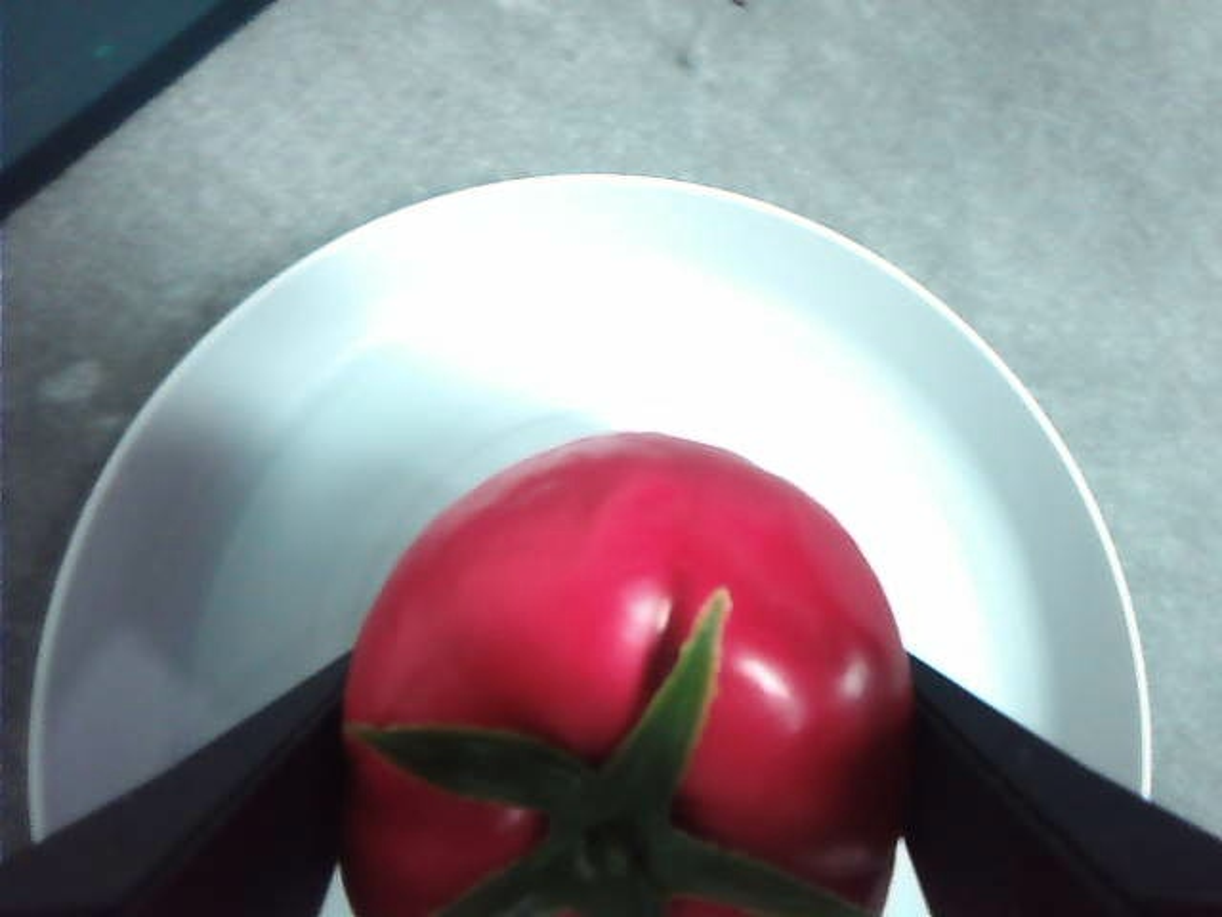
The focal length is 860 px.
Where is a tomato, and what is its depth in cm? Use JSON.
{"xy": [537, 621], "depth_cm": 10.0}
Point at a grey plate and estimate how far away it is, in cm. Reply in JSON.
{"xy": [485, 325], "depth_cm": 17.5}
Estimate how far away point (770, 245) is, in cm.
18.0
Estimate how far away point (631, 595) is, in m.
0.100
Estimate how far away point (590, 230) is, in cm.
17.7
